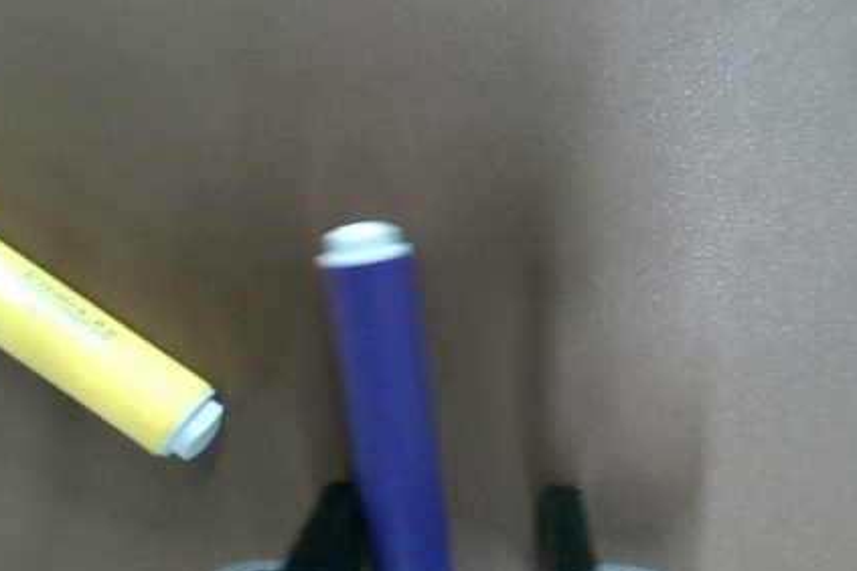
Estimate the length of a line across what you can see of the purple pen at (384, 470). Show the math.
True size ≈ 1.4 cm
Edges: (355, 474), (435, 464)
Size in the image = √((435 − 355)² + (474 − 464)²) = 81 px
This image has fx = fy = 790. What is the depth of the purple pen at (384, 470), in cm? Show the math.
Depth = focal length × true size / size in the image = 790 × 1.4 / 81 = 13.7 cm
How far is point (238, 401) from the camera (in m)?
0.151
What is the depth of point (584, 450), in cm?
14.9
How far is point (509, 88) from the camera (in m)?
0.141
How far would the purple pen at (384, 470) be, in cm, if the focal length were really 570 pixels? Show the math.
Depth = focal length × true size / size in the image = 570 × 1.4 / 81 = 9.9 cm
